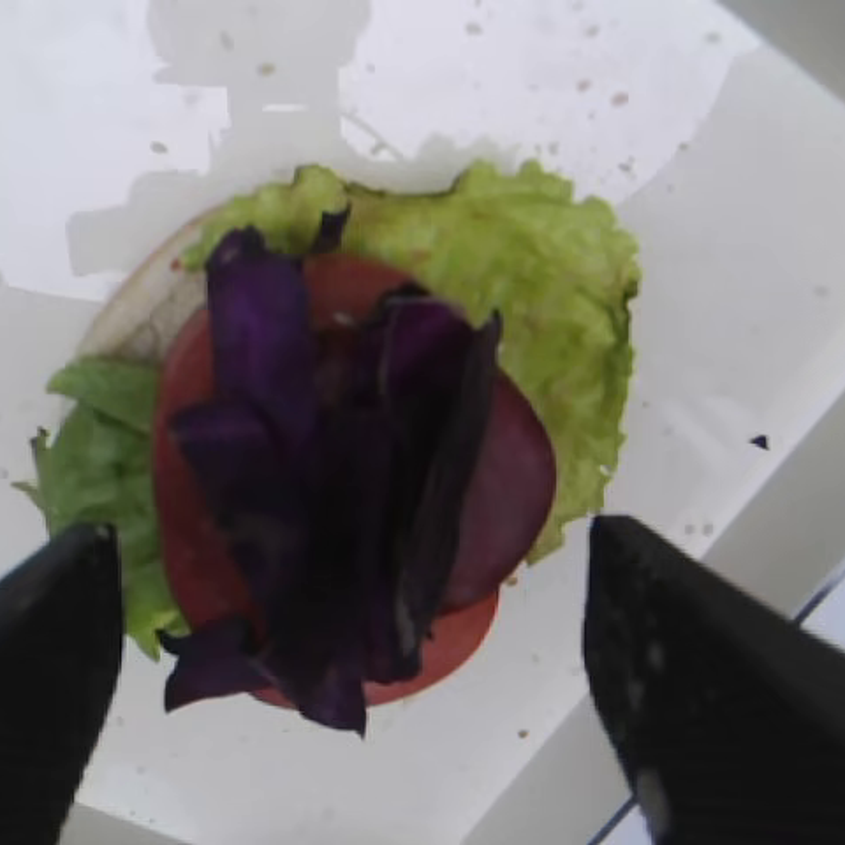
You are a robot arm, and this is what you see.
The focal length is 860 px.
fingertip plane to the tomato slice at (x=481, y=509) (cm):
3.3
lateral correction for the tomato slice at (x=481, y=509):
right
